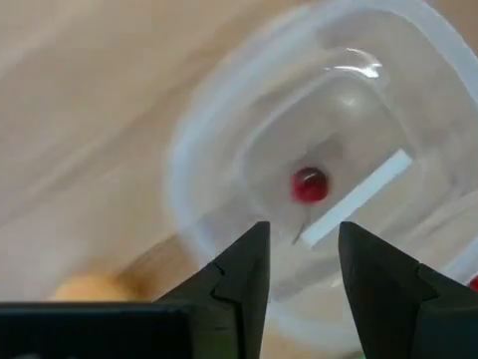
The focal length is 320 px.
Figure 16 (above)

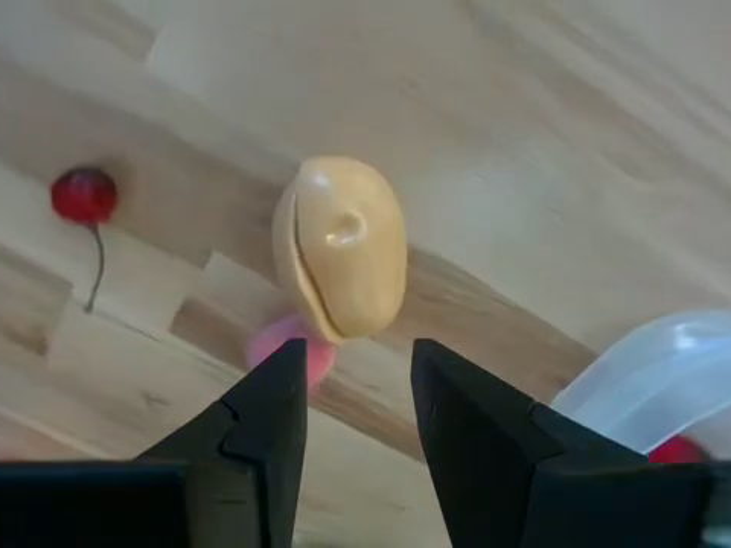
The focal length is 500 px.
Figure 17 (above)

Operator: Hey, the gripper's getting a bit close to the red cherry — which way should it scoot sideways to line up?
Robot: left
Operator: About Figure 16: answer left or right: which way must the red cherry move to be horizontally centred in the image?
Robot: left
